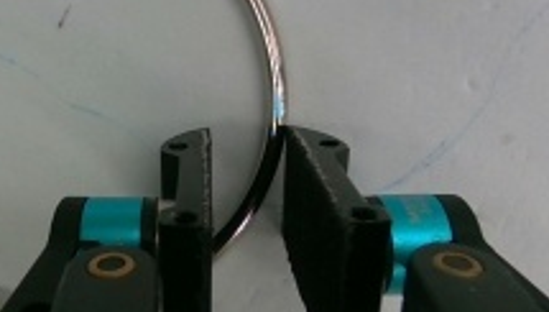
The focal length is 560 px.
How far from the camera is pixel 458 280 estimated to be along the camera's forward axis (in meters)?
0.065

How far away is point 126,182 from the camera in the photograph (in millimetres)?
106

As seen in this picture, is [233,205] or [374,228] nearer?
[374,228]

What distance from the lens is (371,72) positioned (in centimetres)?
10.7

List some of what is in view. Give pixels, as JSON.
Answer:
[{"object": "large key ring", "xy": [60, 80]}]

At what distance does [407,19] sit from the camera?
4.15 inches

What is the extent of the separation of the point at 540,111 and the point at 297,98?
1.78 inches

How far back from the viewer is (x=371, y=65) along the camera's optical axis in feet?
0.349

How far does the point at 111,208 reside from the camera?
77mm

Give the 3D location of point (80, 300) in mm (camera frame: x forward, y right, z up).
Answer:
(58, -21, -16)

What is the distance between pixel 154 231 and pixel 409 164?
0.056 m

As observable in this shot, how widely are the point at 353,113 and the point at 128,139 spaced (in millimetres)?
43

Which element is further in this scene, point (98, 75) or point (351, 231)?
point (98, 75)

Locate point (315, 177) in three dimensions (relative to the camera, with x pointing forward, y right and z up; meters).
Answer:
(0.080, 0.005, -0.003)

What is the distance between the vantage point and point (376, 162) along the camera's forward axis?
110mm

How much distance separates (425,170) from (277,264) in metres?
0.034

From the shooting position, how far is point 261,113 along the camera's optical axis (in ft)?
0.348

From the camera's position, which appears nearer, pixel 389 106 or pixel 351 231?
pixel 351 231
